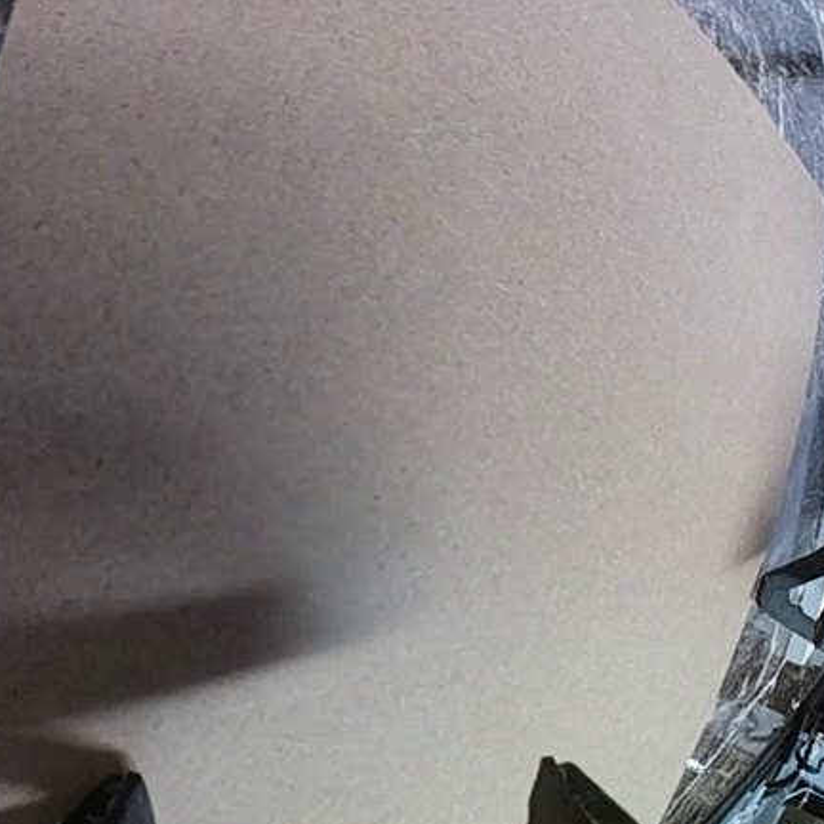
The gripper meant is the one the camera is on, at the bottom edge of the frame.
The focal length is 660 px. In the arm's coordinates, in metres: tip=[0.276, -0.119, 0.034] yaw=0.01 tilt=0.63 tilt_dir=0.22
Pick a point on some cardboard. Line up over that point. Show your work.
Cardboard: at (384, 323)
Where the gripper would land: (270, 734)
Offset right in the picture: about 0.024 m
Offset up in the picture: about 0.069 m
Picture right, in the arm's axes = (cos(yaw), sin(yaw)) = (cos(0.01), sin(0.01)) = (1.000, 0.010)
Picture up, in the arm's axes = (-sin(yaw), cos(yaw)) = (-0.010, 1.000)
Move = offset right * picture right + offset up * picture up = 0.024 * (1.000, 0.010) + 0.069 * (-0.010, 1.000) = (0.023, 0.069) m
Target = tip + move = (0.276, -0.119) + (0.023, 0.069) = (0.299, -0.050) m
Length of the move = sqrt(0.023^2 + 0.069^2) = 0.073 m
Lined up to begin with (within 0.02 m)? 0.073 >= 0.02, so no
